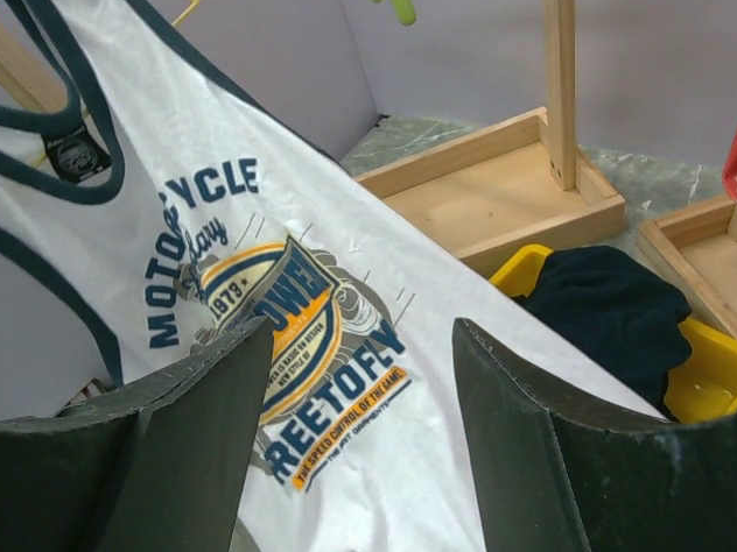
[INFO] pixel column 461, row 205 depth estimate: 67.1 cm
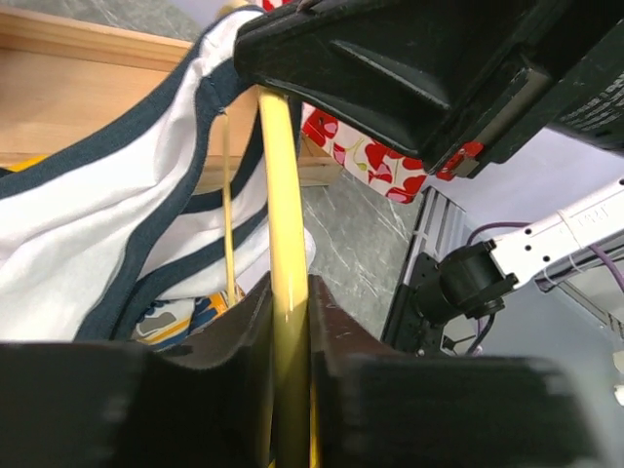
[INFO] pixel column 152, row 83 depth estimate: 54.9 cm
